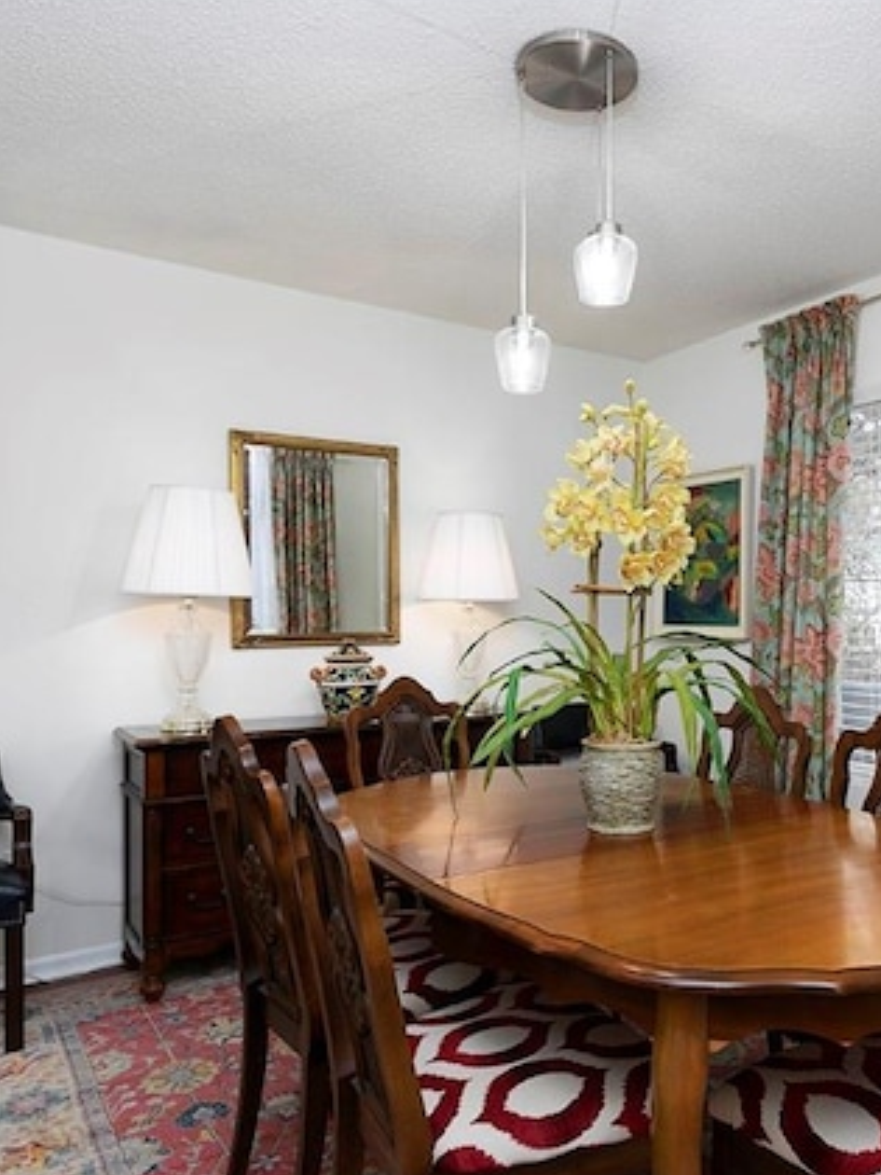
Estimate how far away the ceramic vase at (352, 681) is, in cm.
350.0
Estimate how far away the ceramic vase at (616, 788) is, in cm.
198.2
